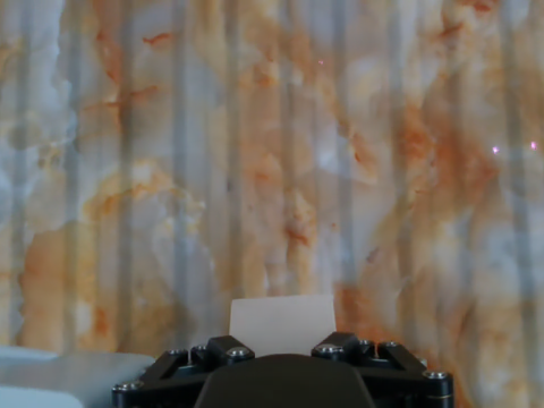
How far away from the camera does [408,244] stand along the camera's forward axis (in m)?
0.353

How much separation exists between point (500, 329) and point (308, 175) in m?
0.167

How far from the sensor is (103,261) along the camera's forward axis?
0.372 meters

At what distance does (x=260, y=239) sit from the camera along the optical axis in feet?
1.194

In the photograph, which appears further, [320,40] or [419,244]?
[320,40]

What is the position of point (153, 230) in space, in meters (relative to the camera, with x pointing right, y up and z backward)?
(-0.085, -0.019, -0.372)

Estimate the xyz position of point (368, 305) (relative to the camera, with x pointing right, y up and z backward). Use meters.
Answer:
(0.067, -0.070, -0.351)

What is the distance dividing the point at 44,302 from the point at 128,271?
6.4cm

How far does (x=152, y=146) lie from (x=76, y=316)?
0.133 meters

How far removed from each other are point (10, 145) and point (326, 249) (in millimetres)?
247

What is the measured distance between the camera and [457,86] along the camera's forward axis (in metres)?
0.364

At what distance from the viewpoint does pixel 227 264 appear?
364 millimetres

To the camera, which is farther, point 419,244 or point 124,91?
point 124,91

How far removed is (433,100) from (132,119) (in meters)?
0.220

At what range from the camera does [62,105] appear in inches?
15.31

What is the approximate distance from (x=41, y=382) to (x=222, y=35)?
27.6 centimetres

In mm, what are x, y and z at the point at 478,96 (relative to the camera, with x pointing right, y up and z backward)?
(147, 76, -362)

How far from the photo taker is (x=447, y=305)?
34.6 centimetres

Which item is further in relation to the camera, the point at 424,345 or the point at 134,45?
the point at 134,45

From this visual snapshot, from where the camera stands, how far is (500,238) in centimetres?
34.9

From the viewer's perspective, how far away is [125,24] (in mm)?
393
